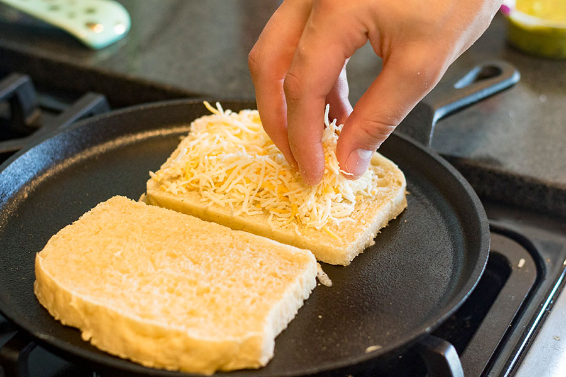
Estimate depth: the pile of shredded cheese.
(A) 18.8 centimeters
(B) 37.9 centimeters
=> (B) 37.9 centimeters
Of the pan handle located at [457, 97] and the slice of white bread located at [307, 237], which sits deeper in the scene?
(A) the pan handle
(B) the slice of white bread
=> (A) the pan handle
